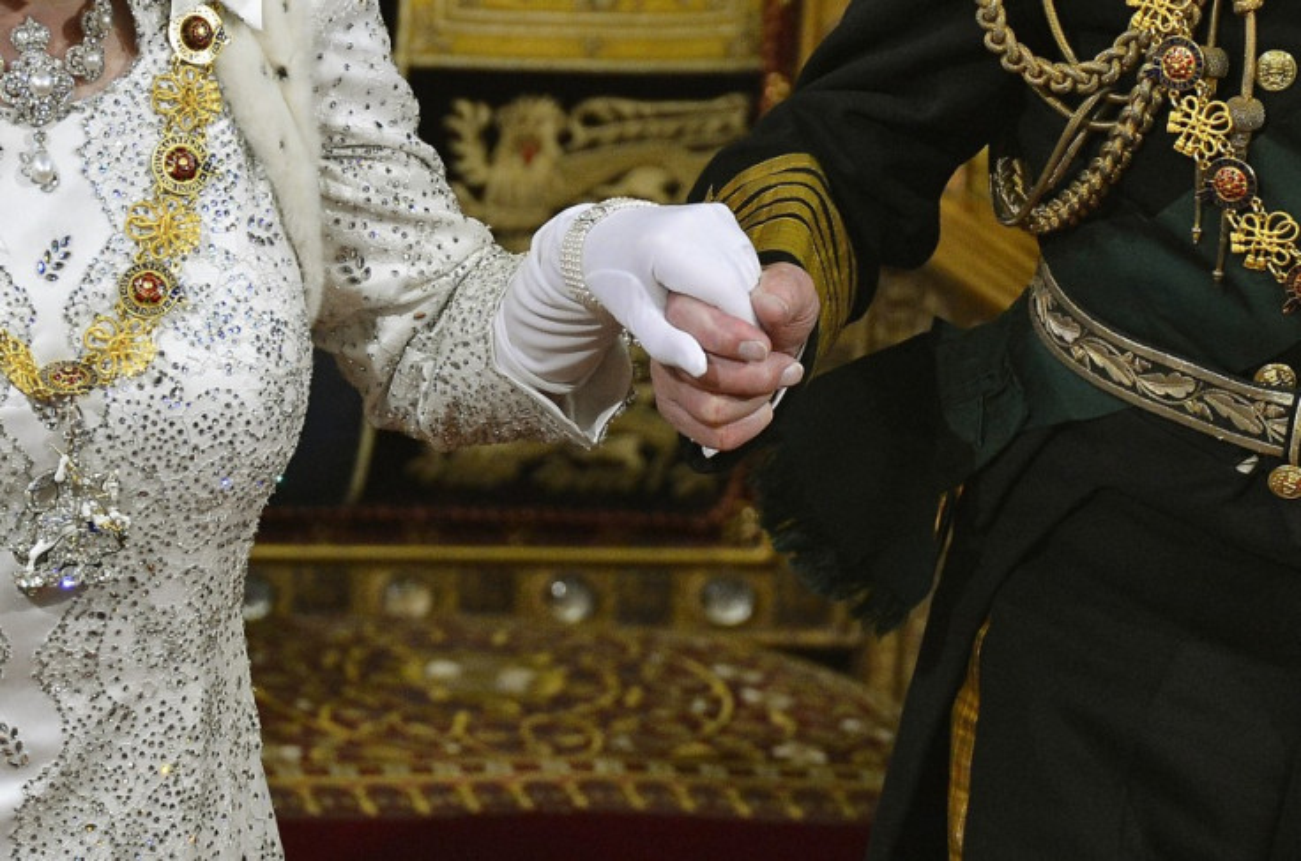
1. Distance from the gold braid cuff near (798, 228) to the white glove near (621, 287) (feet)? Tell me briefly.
Best guess: 0.5 ft.
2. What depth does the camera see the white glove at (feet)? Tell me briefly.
Approximately 6.0 ft.
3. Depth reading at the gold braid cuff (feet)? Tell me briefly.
Around 6.4 ft.
